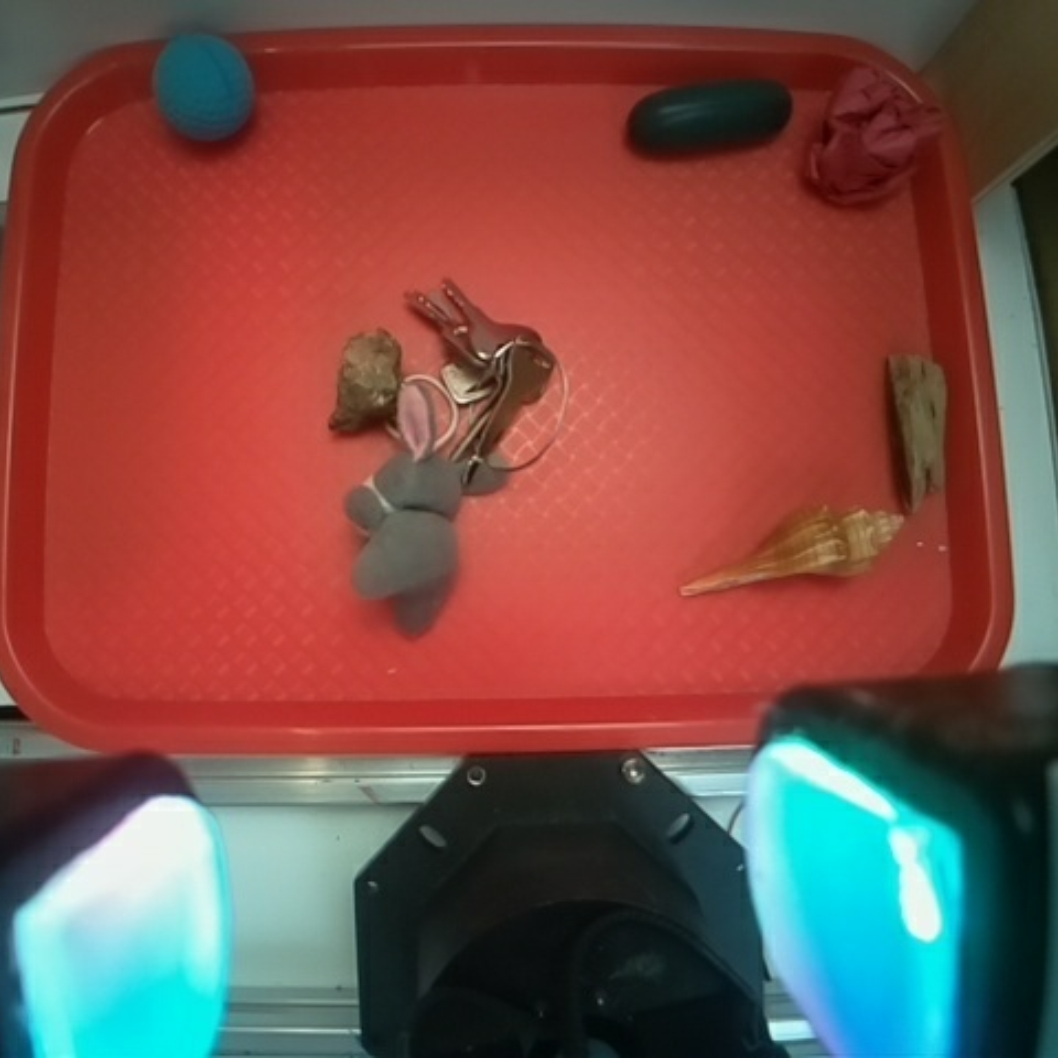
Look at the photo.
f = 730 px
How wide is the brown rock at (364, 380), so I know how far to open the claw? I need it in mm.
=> Around 23 mm across.
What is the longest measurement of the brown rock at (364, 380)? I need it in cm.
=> It's about 3.9 cm long.
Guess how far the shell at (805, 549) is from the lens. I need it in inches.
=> I'd say 10.9 in.
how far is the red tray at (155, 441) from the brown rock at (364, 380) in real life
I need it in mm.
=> It comes to 97 mm.
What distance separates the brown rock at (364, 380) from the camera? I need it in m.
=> Estimated at 0.267 m.
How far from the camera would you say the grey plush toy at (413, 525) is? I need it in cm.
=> Depth: 26.1 cm.
